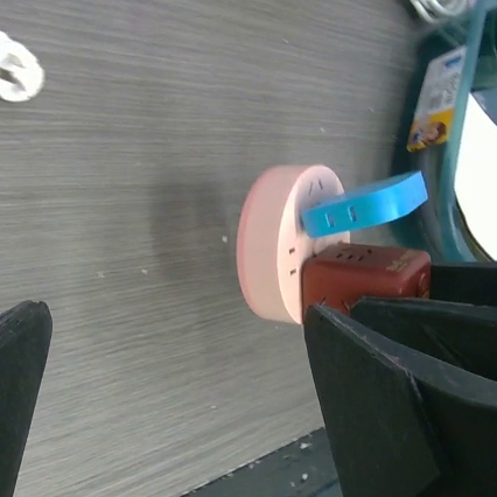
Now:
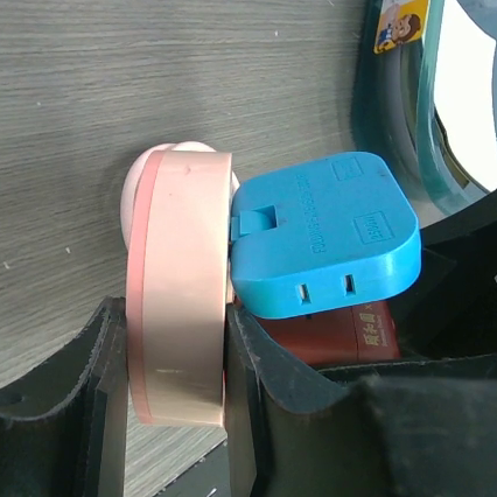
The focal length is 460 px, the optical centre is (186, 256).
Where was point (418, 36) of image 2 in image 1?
[444, 139]
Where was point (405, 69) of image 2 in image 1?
[433, 165]
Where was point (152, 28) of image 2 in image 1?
[224, 119]
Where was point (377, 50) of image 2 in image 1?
[410, 149]
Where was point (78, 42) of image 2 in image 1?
[171, 124]
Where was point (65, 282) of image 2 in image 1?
[139, 295]
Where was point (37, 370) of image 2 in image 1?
on the gripper
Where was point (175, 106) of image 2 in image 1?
[236, 176]
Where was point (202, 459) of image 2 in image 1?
[229, 473]
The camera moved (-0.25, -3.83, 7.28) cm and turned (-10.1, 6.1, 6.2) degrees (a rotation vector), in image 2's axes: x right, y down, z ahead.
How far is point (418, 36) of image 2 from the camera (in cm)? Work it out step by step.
Same point in image 1: (444, 139)
Lens distortion: small
With the camera's turn undone = (444, 139) rotated by (10.1, -6.1, -6.2) degrees = (379, 31)
Disparity in x = 379 − 418 = -39 px
Pixels from centre = 379 − 186 = 193 px
Depth = (focal length × move right − pixels from centre × move ahead) ÷ disparity = (460 × (-0.25) − 193 × 7.28) ÷ (-39) = (-115 − 1405.04) ÷ (-39) = -1520.04 ÷ (-39) = 39.0 cm
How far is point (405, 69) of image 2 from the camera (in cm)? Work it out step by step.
Same point in image 1: (433, 165)
Lens distortion: small
With the camera's turn undone = (433, 165) rotated by (10.1, -6.1, -6.2) degrees = (369, 59)
Disparity in x = 369 − 405 = -36 px
Pixels from centre = 369 − 186 = 183 px
Depth = (focal length × move right − pixels from centre × move ahead) ÷ disparity = (460 × (-0.25) − 183 × 7.28) ÷ (-36) = (-115 − 1332.24) ÷ (-36) = -1447.24 ÷ (-36) = 40.2 cm
